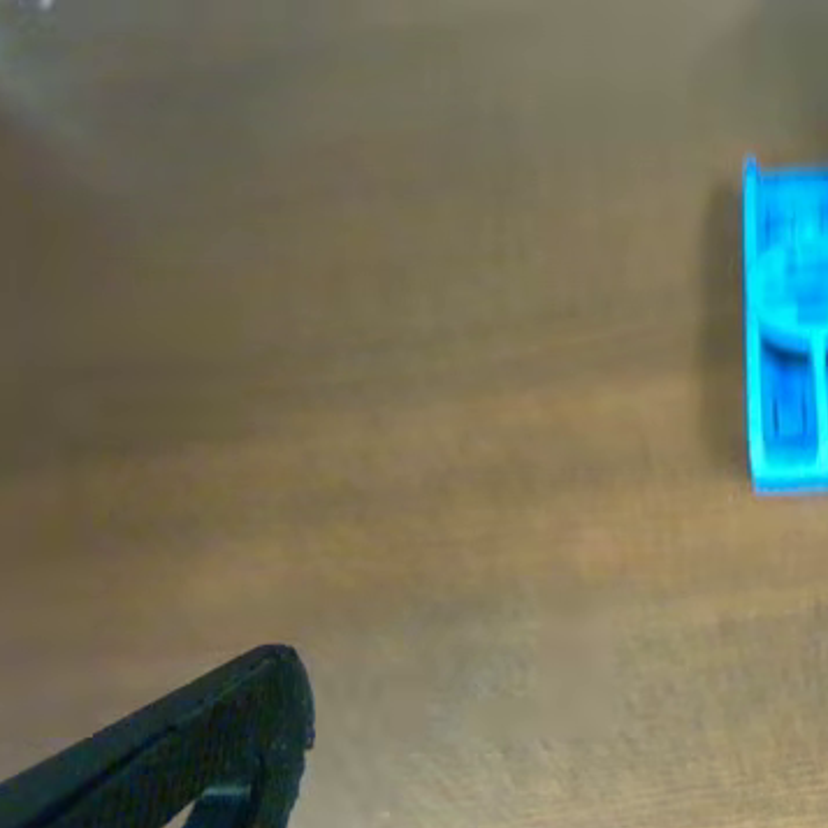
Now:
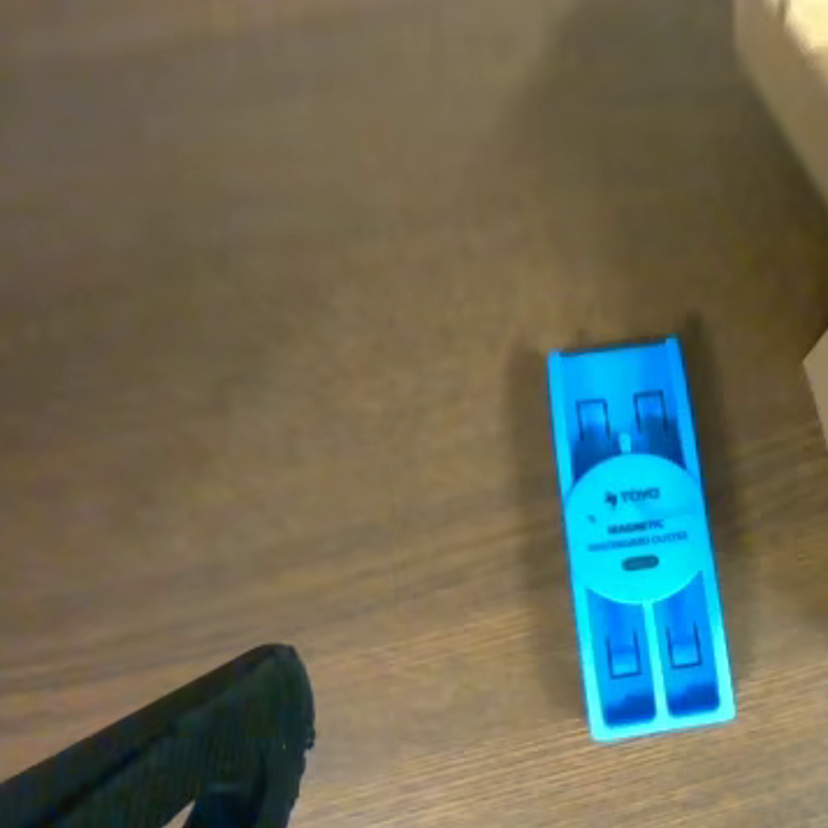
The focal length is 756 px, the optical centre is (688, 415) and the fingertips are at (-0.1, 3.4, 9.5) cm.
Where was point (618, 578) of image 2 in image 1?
[791, 326]
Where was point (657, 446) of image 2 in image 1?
out of view
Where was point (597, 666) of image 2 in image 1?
[762, 406]
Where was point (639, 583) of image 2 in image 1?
[811, 331]
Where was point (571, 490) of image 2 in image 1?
[754, 260]
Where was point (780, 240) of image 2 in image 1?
out of view
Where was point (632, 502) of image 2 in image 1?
[810, 271]
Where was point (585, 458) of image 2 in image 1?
[770, 239]
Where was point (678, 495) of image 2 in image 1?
out of view
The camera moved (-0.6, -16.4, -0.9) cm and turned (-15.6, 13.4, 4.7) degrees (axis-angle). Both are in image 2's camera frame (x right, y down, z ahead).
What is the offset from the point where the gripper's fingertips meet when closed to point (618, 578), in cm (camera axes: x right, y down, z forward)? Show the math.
In image 1: (791, 326)
Lens distortion: small
Without the rotation = (791, 326) rotated by (15.6, -13.4, -4.7) degrees = (596, 103)
Shift in y = 103 - 578 = -475 px
Pixels from centre = 103 - 415 = -312 px
Depth = (focal length * move down - pixels from centre * move ahead) / shift = (756 * (-16.4) - (-312) * (-0.9)) / (-475) = (-12398.4 - 280.8) / (-475) = -12679.2 / (-475) = 26.7 cm
Right of the camera = (x - centre x) * depth / focal length = (618 - 688) * 26.7 / 756 = -2.5 cm
Down from the camera = (y - centre y) * depth / focal length = (578 - 415) * 26.7 / 756 = 5.8 cm
From the fingertips = (right, down, depth) - fingertips = (-2.5, 5.8, 26.7) - (-0.1, 3.4, 9.5) = (-2.4, 2.4, 17.2) cm
Would the fingertips close on that exact spot? no
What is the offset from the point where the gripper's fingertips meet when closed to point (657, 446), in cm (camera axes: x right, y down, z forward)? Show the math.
In image 1: out of view, so can't triangulate
Depth by eye ~ 28.2 cm
Right of the camera = (x - centre x) * depth / focal length = (657 - 688) * 28.2 / 756 = -1.2 cm
Down from the camera = (y - centre y) * depth / focal length = (446 - 415) * 28.2 / 756 = 1.2 cm
From the fingertips = (right, down, depth) - fingertips = (-1.2, 1.2, 28.2) - (-0.1, 3.4, 9.5) = (-1.1, -2.2, 18.7) cm
Would the fingertips close on that exact spot? no
